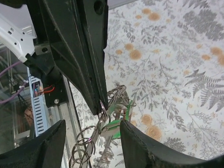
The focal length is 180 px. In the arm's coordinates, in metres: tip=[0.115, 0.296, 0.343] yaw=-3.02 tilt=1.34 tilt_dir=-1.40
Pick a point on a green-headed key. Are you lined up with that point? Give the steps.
Green-headed key: pixel (116, 124)
Going straight down, the gripper lands at: (95, 126)
Error right in the image ≈ 0.018 m
Error up in the image ≈ 0.002 m
Image right, in the arm's axes = (cos(yaw), sin(yaw)) = (cos(-3.02), sin(-3.02)) = (-0.993, -0.121)
Image up, in the arm's axes = (-sin(yaw), cos(yaw)) = (0.121, -0.993)
Move = error right × image right + error up × image up = 0.018 × (-0.993, -0.121) + 0.002 × (0.121, -0.993) = (-0.018, -0.004) m
New position = tip + move = (0.115, 0.296) + (-0.018, -0.004) = (0.097, 0.292) m
Distance to move = √((-0.018)² + (-0.004)²) = 0.018 m
Lined up (within 0.02 m)? 0.018 < 0.02, so yes
